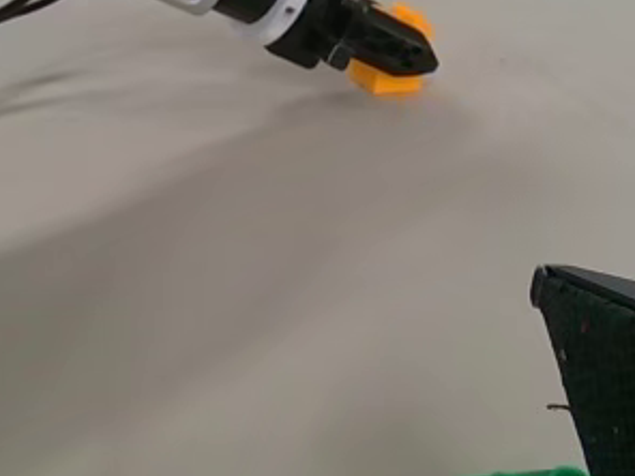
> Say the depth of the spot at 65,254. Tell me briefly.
307 millimeters from the camera.
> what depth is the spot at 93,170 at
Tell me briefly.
The depth is 361 millimeters.
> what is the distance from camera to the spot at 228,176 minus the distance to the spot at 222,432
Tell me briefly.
My estimate is 132 millimeters.
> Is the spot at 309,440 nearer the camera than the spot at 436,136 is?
yes
